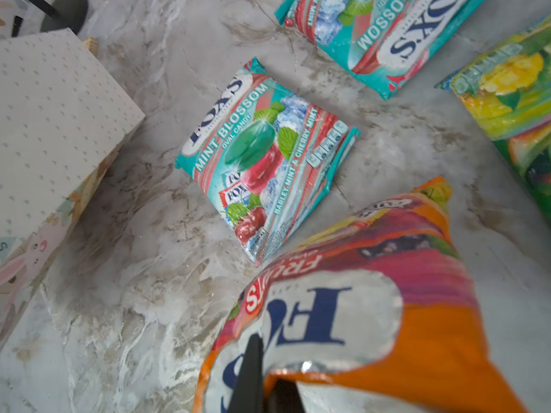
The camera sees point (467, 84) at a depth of 0.185 metres.
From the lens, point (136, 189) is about 0.320 metres away.
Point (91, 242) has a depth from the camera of 0.331 metres.
